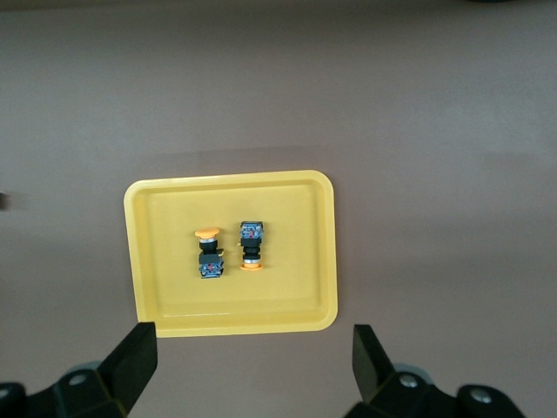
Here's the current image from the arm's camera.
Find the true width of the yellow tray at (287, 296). approximately 0.333 m
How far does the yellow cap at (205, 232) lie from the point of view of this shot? approximately 0.538 m
